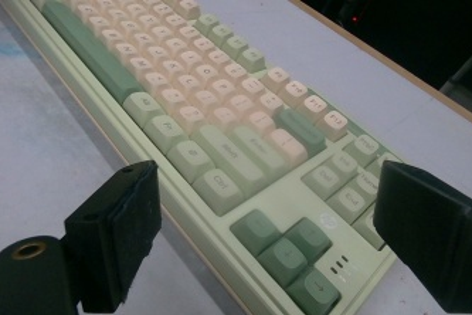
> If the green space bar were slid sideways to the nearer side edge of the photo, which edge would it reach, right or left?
Left
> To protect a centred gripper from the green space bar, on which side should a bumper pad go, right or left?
Left
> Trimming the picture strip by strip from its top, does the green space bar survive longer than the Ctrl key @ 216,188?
No
